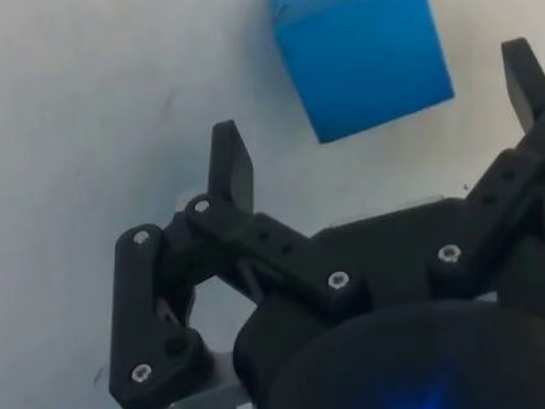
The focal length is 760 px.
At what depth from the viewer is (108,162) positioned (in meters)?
0.337

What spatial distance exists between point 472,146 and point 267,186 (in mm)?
92

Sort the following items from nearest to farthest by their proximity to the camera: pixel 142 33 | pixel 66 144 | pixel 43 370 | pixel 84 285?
1. pixel 142 33
2. pixel 66 144
3. pixel 84 285
4. pixel 43 370

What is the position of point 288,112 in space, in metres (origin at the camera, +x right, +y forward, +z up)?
(0.007, 0.323, 0.039)

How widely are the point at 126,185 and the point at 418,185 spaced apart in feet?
0.432

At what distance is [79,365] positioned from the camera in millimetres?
415

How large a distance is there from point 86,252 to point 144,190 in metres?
0.048

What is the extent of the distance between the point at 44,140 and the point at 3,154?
0.065 ft

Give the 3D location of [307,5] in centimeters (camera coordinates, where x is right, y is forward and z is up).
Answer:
(1.1, 24.6, 6.4)

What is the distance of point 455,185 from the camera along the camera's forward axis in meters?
0.346

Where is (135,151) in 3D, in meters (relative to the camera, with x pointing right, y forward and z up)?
(-0.060, 0.334, 0.023)

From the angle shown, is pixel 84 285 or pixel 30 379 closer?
pixel 84 285

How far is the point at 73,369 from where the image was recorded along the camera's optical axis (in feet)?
1.369

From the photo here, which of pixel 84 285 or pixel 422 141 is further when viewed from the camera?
pixel 84 285

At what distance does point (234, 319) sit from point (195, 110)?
0.124m

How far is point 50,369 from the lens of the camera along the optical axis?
1.368 ft

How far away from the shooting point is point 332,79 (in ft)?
0.836

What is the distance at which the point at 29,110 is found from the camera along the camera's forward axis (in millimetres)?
321

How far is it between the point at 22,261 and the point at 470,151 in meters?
0.216

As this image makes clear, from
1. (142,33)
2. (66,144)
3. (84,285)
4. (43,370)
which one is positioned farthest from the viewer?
(43,370)

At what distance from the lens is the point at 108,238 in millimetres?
363

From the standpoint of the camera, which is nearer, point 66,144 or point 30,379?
point 66,144

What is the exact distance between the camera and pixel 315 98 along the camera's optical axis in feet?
0.851
